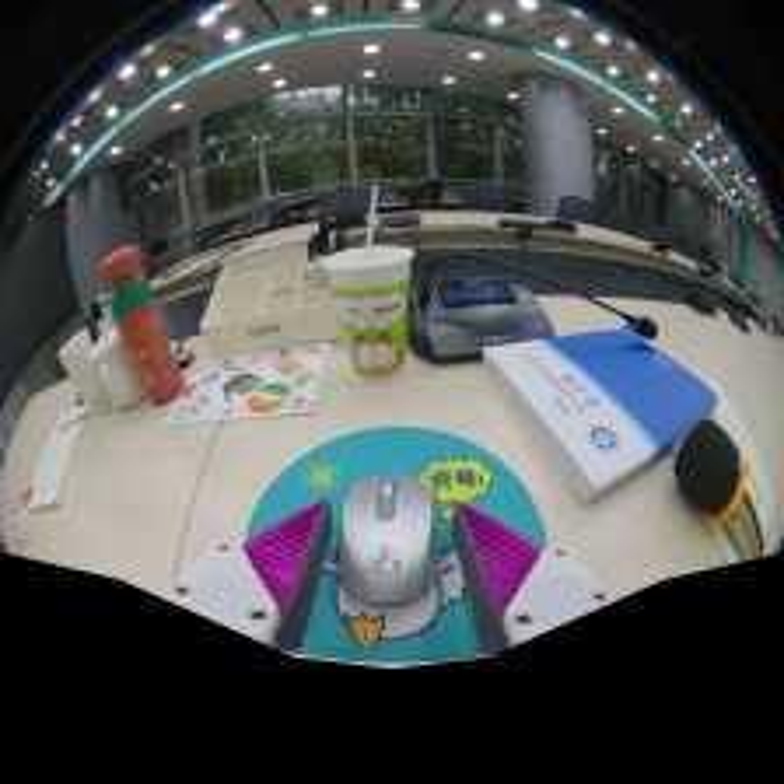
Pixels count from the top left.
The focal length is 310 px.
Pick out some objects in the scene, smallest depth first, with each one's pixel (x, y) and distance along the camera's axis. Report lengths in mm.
teal mouse pad: [439, 628], 140 mm
blue and white book: [603, 407], 242 mm
green paper cup: [369, 285], 265 mm
black round foam object: [645, 327], 315 mm
black conference microphone: [642, 323], 317 mm
sticker sheet: [281, 383], 354 mm
beige storage box: [260, 302], 418 mm

